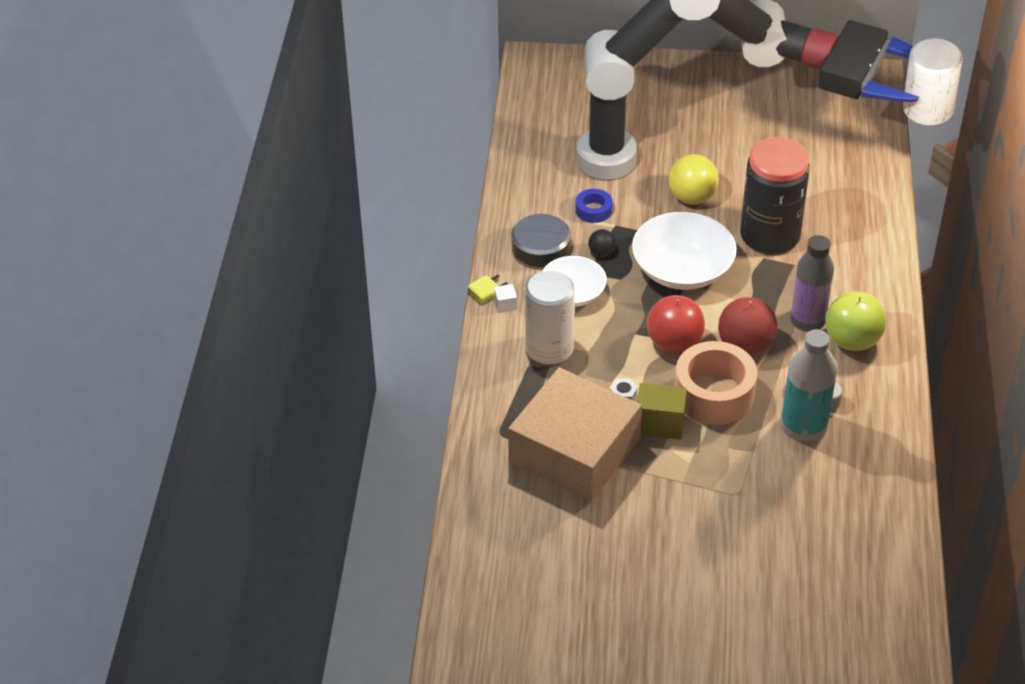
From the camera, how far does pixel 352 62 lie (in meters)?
4.489

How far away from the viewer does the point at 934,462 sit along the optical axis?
2.488 m

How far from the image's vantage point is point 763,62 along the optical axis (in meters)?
2.863

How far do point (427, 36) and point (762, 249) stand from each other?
198.0cm

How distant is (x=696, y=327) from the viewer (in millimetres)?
2583

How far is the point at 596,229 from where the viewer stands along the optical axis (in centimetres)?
279.6

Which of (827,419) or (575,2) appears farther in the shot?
(575,2)

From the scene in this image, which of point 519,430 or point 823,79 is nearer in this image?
point 519,430

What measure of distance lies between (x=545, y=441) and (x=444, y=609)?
0.252 meters

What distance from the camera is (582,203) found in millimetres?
2808

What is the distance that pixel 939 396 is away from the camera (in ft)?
10.600

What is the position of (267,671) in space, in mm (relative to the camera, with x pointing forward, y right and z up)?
(2795, -357, -480)

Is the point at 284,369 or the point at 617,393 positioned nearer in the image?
the point at 617,393

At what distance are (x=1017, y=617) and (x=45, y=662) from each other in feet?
5.625

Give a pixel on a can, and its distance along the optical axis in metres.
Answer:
(549,317), 2.541 metres

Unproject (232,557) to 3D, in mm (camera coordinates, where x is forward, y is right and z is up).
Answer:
(2507, -366, -281)

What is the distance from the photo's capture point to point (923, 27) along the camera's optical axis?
4557 mm

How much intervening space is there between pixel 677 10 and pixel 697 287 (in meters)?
0.384
